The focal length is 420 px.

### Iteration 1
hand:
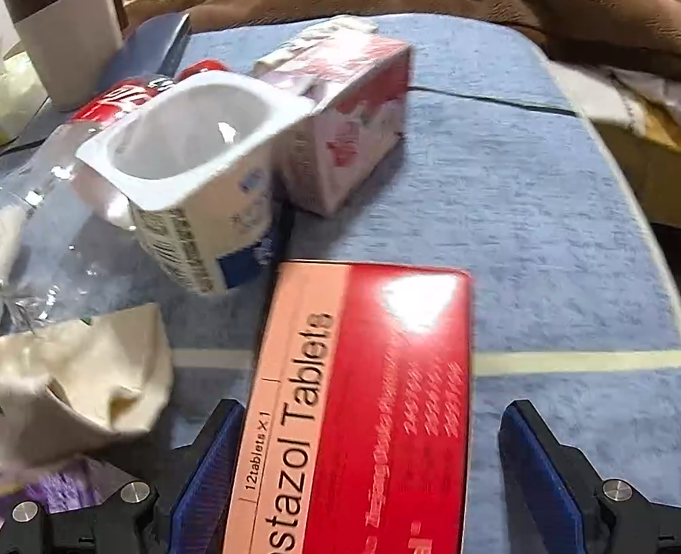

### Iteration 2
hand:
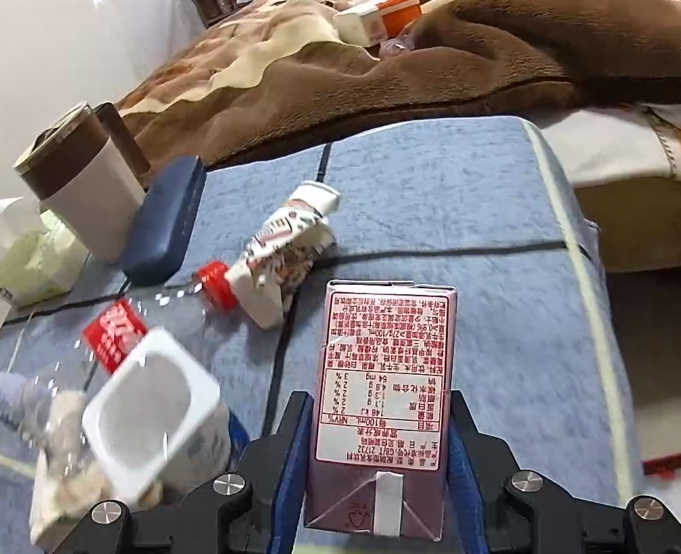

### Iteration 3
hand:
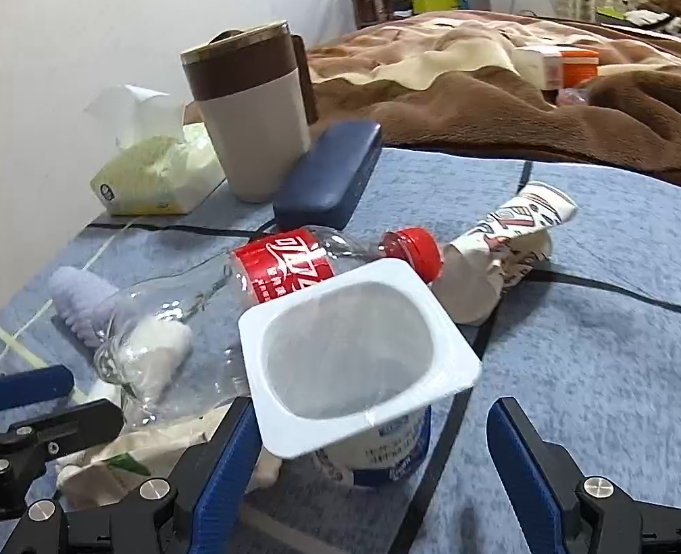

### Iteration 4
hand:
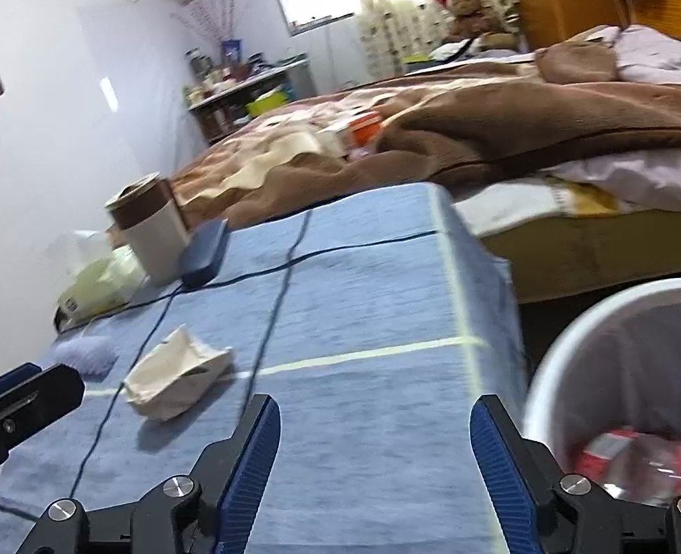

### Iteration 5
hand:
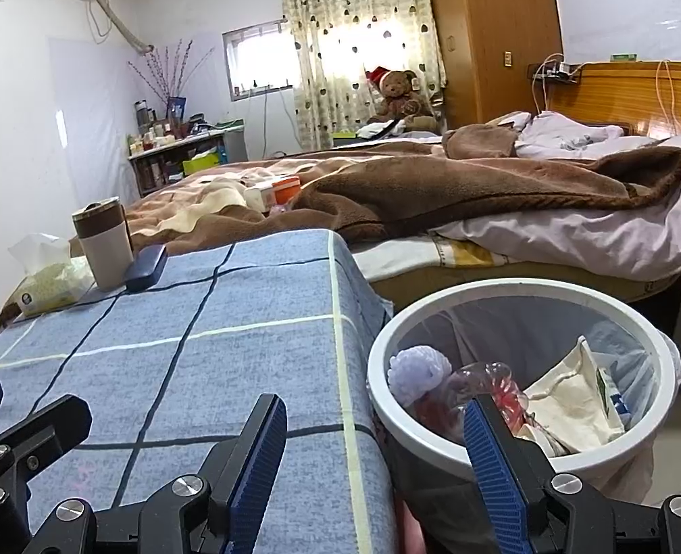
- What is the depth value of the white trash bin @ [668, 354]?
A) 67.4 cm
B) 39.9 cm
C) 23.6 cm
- C) 23.6 cm
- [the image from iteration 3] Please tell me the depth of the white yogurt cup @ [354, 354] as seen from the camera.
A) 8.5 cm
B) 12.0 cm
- B) 12.0 cm
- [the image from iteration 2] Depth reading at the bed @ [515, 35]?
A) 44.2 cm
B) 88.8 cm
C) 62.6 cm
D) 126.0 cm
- A) 44.2 cm
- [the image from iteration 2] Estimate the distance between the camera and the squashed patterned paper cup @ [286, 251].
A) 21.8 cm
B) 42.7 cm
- A) 21.8 cm
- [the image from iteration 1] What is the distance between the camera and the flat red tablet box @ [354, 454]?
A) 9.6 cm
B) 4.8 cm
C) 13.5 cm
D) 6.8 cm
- A) 9.6 cm
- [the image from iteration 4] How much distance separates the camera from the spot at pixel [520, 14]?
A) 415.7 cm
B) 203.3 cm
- B) 203.3 cm
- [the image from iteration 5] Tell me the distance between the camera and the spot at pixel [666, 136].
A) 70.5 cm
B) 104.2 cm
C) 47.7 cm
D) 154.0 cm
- B) 104.2 cm
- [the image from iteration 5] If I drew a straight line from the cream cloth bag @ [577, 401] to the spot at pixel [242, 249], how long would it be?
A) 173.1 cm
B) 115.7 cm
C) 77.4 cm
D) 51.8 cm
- D) 51.8 cm
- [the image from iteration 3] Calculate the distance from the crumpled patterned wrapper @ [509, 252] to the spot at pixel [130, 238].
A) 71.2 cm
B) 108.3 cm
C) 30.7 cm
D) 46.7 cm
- C) 30.7 cm
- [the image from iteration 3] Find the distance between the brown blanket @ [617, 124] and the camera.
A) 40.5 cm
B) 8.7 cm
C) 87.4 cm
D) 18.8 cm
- A) 40.5 cm
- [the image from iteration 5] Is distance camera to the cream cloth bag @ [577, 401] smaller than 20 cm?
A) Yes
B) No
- B) No
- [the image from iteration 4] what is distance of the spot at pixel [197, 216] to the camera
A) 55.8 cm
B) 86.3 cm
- B) 86.3 cm
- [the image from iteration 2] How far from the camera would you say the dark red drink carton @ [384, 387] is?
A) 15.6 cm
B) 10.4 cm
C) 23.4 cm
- B) 10.4 cm
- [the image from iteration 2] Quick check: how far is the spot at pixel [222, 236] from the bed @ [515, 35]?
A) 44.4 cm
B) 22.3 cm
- A) 44.4 cm
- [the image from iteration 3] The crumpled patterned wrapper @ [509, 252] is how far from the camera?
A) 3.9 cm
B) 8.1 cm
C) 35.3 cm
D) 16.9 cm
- D) 16.9 cm
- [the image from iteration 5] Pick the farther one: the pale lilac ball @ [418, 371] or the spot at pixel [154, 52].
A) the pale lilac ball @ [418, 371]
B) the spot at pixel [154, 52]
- B) the spot at pixel [154, 52]
